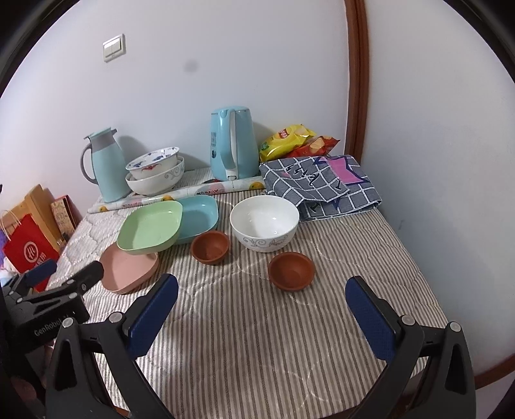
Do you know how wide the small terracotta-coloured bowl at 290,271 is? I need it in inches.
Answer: 2.9 inches.
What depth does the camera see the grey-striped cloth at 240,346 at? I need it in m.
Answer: 0.231 metres.
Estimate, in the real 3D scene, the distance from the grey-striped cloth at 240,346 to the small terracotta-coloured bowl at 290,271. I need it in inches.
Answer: 5.7 inches.
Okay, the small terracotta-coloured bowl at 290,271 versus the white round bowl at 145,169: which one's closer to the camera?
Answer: The small terracotta-coloured bowl.
